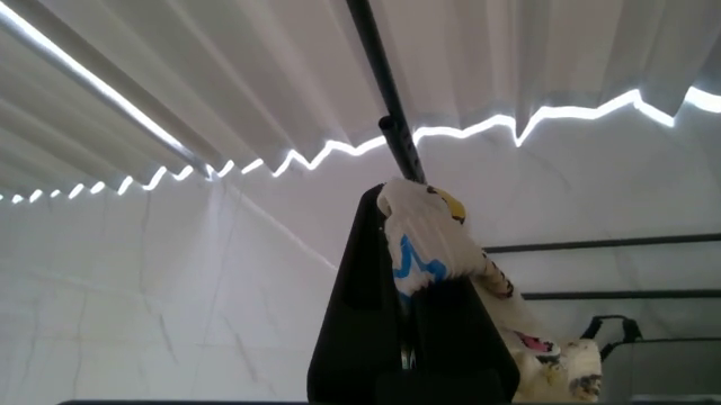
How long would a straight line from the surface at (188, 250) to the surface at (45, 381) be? approximately 0.74 m
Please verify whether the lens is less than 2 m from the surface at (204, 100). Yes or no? yes
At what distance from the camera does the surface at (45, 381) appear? approximately 1.42 m
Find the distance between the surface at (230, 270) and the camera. approximately 1.38 m
